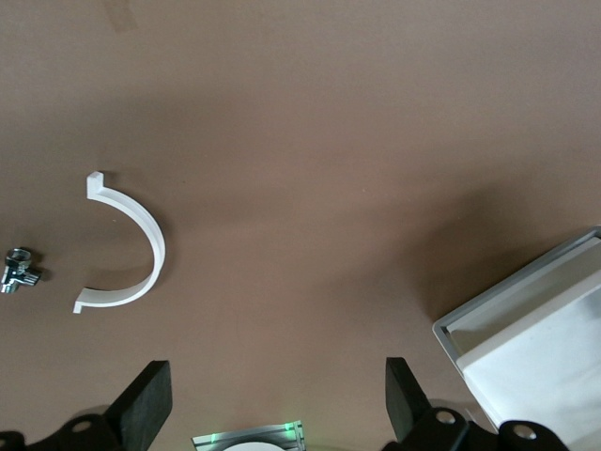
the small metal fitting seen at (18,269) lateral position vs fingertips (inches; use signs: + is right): -13.2
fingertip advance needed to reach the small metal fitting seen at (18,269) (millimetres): 272
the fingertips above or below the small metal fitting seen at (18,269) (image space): below
